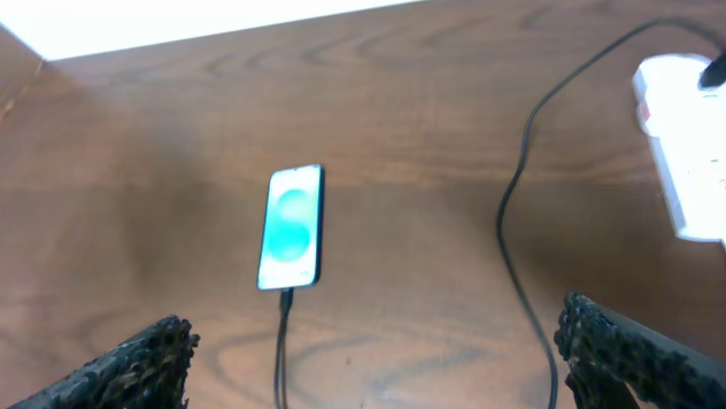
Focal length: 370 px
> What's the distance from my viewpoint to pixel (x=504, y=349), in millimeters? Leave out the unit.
340
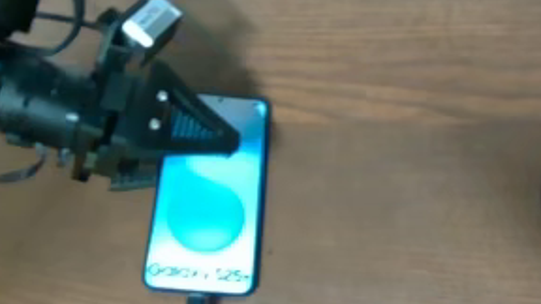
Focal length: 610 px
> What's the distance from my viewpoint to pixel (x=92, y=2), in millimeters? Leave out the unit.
624
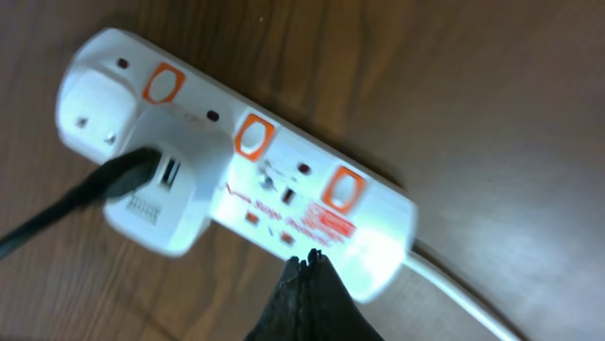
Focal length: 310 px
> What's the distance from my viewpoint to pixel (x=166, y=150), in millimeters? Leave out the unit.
133
